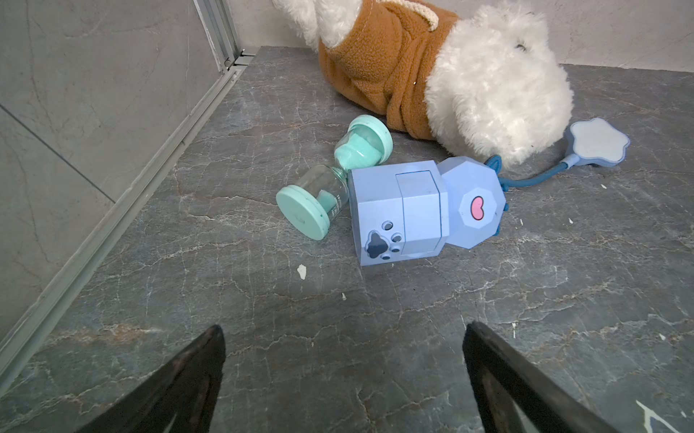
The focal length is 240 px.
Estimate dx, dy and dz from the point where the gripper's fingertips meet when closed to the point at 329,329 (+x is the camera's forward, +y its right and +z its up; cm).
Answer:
(5.7, -1.0, -2.1)

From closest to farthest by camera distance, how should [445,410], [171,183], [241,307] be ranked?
[445,410] < [241,307] < [171,183]

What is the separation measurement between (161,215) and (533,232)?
30.0cm

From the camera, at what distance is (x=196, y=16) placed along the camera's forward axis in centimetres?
34.8

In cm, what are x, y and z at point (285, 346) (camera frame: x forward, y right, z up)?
(14.6, -3.7, -8.0)

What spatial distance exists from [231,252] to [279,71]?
25.2cm

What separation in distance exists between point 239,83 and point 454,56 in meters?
0.263

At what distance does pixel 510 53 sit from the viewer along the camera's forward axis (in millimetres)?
172

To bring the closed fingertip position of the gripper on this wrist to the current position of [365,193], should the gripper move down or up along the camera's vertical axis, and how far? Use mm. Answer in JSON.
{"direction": "up", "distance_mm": 57}

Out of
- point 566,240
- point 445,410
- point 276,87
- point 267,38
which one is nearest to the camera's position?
point 445,410

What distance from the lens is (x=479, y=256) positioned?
0.178 metres

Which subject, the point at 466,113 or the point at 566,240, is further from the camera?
the point at 566,240

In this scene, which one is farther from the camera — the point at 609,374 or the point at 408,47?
the point at 408,47

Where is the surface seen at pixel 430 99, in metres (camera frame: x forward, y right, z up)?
(0.191, 0.066, 0.078)

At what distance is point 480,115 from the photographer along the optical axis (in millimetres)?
163

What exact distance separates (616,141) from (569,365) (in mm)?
200

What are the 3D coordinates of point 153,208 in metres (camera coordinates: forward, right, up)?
(0.205, -0.164, -0.002)

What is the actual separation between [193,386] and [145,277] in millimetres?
136

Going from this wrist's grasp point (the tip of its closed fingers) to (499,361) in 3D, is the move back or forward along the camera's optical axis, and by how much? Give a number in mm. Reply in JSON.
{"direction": "back", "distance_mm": 24}

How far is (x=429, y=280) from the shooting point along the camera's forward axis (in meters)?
0.168

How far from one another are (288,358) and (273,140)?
18.9cm

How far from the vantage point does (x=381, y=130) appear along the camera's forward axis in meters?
0.196

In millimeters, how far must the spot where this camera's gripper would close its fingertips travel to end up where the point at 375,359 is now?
61

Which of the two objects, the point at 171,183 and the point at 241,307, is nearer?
the point at 241,307

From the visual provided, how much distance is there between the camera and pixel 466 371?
0.454ft

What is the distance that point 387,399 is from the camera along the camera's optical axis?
13.1 centimetres

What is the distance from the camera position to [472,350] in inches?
3.49
